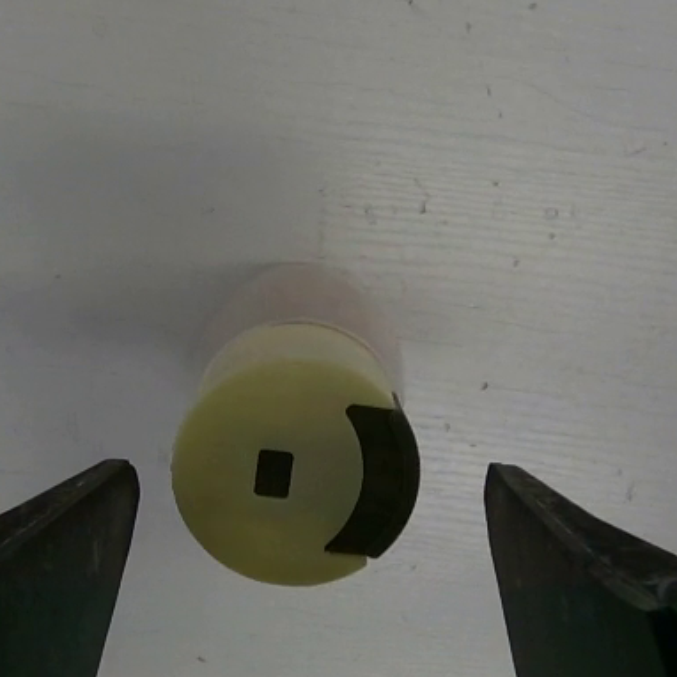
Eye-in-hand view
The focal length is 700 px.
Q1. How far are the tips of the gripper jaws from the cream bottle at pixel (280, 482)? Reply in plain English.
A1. The gap from the gripper tips to the cream bottle at pixel (280, 482) is around 0.02 metres.

